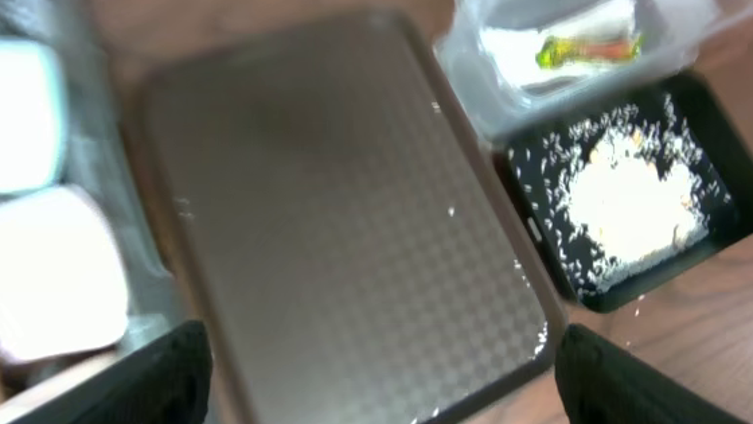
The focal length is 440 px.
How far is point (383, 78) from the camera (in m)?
0.454
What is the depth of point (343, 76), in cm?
44.8
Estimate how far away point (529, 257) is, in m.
0.425
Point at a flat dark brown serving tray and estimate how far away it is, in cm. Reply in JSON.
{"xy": [328, 217], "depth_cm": 40.6}
